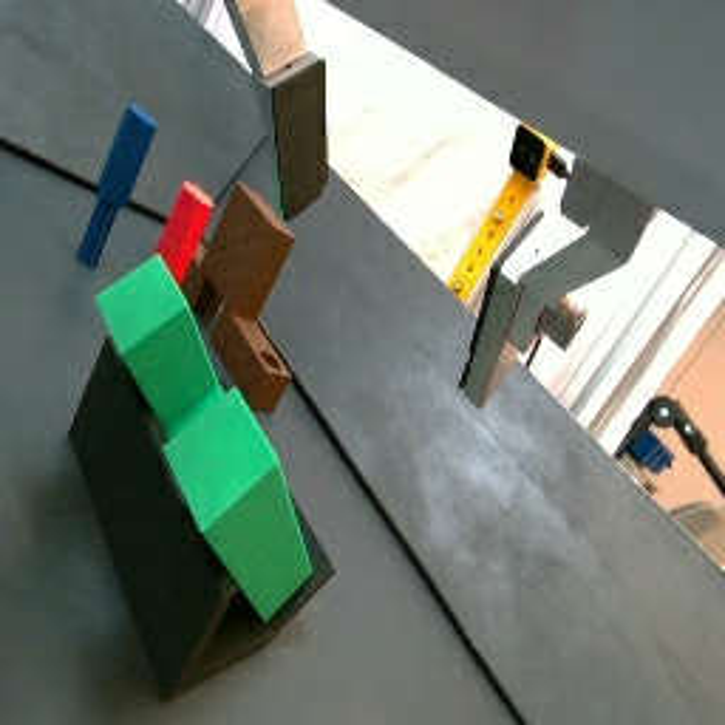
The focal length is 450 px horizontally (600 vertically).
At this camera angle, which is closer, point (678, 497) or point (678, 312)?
point (678, 312)

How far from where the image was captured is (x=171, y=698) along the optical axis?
0.17 m

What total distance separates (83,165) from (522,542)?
19.21 inches

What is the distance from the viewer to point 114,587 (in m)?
0.19

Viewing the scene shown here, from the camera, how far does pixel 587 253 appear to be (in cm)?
8.7

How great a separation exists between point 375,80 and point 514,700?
59.4cm

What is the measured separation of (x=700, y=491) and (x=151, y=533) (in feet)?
13.37

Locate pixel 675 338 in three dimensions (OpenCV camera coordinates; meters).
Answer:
(0.332, -0.021, 0.454)

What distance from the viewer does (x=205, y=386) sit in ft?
0.70

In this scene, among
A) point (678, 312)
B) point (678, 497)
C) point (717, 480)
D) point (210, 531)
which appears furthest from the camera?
point (678, 497)

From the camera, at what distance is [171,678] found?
173 mm

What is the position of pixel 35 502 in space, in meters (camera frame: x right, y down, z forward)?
(-0.140, 0.045, 0.193)

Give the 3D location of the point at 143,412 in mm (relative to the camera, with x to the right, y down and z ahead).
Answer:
(-94, 16, 197)

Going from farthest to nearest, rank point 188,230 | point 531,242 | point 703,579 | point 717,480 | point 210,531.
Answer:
point 717,480
point 703,579
point 188,230
point 210,531
point 531,242

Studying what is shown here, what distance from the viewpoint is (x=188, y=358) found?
198 millimetres

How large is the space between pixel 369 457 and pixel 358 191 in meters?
0.35

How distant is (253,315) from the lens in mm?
403

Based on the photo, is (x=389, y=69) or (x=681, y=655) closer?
(x=681, y=655)

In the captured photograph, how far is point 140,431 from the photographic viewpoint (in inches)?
7.69

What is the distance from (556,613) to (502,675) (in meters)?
0.06

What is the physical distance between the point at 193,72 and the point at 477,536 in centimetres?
51.7

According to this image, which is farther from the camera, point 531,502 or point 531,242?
point 531,502

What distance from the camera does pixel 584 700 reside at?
0.32 m
